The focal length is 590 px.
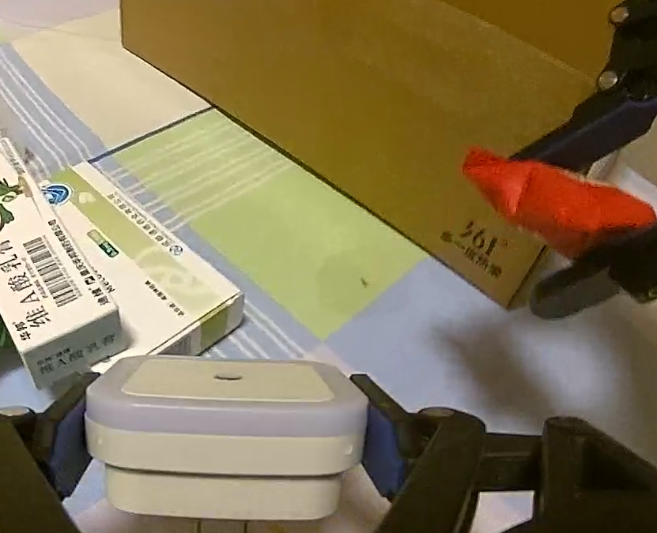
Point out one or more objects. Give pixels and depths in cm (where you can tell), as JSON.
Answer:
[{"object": "packet", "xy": [556, 202]}, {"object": "open cardboard box", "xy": [367, 56], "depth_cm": 27.8}, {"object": "small ointment box", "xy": [27, 253], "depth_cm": 20.6}, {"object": "larger flat medicine box", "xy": [153, 269], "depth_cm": 24.7}]

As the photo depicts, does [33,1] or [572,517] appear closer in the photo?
[572,517]

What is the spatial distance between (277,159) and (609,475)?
30.1cm

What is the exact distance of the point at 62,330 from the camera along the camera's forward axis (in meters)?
0.187

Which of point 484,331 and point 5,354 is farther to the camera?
point 484,331

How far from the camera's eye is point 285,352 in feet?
0.865

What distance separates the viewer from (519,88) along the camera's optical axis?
234 millimetres

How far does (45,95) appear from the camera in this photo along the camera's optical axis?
0.359 metres

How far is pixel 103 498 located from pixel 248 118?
24.8cm

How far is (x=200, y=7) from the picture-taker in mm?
335

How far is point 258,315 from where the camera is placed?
0.275 metres

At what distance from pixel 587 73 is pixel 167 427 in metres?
0.416

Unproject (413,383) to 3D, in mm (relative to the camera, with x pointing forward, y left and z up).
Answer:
(266, -40, -53)

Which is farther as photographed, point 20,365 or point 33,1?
point 33,1

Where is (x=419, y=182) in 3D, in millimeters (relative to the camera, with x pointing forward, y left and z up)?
(301, -47, 42)

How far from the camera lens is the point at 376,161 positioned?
312 millimetres

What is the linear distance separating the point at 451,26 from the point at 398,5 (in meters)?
0.028

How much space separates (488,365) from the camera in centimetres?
28.1
